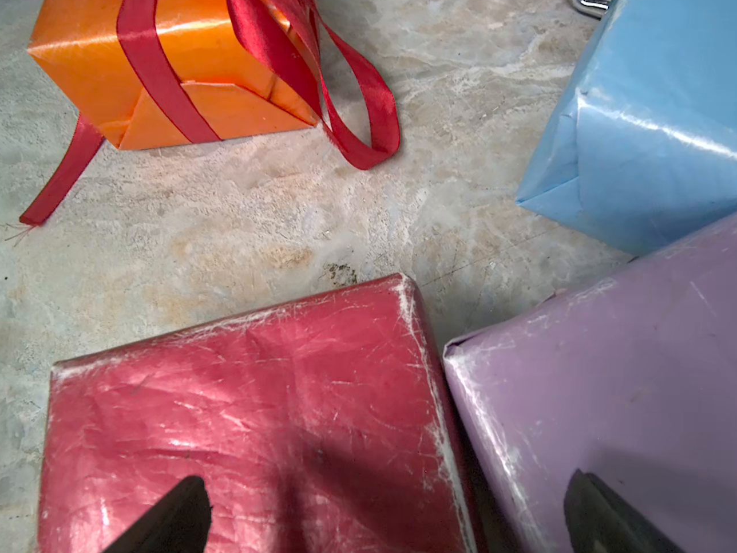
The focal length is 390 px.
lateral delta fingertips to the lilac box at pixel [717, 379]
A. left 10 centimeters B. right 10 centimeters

B.

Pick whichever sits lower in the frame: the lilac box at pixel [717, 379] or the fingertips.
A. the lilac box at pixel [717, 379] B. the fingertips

B.

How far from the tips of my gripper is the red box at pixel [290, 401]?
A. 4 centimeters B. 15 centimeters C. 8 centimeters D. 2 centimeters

A.

